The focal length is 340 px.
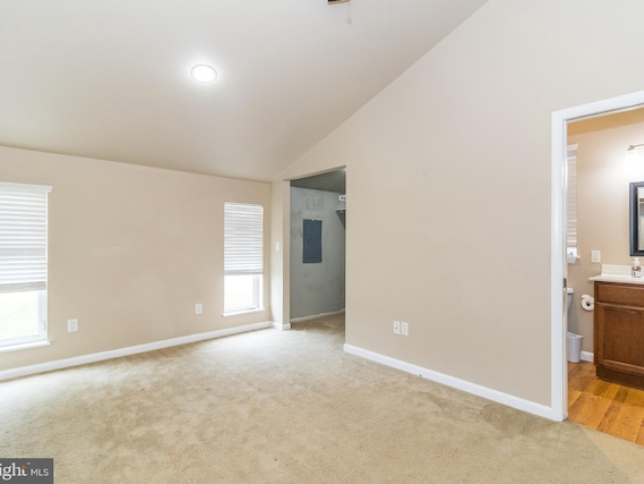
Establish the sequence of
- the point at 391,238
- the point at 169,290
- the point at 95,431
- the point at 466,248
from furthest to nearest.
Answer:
the point at 169,290 > the point at 391,238 > the point at 466,248 > the point at 95,431

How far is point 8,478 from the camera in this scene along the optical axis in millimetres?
1950

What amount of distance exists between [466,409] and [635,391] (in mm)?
1662

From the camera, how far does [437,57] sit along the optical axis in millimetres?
3031

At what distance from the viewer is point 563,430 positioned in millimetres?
2205

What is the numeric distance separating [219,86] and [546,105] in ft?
8.66

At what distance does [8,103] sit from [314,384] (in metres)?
3.43

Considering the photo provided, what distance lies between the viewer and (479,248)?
109 inches

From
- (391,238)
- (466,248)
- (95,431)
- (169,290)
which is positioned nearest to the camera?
(95,431)

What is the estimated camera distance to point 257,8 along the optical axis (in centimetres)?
239

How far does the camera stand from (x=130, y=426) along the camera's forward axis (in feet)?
7.95

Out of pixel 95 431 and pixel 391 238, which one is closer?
pixel 95 431

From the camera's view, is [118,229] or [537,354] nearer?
[537,354]

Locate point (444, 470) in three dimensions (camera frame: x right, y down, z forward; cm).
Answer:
(69, 128, 186)

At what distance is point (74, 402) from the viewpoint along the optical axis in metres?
2.80

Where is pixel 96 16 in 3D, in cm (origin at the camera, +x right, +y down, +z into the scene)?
(-146, -147, 226)

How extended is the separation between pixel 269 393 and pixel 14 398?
2087mm

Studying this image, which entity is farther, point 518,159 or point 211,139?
point 211,139

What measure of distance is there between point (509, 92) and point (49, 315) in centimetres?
472

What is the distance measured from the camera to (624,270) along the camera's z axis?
3.26 m

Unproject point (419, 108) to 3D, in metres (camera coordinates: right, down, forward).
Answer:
(0.94, -1.28, 3.20)

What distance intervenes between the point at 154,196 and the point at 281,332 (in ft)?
7.97

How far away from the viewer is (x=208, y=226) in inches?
181
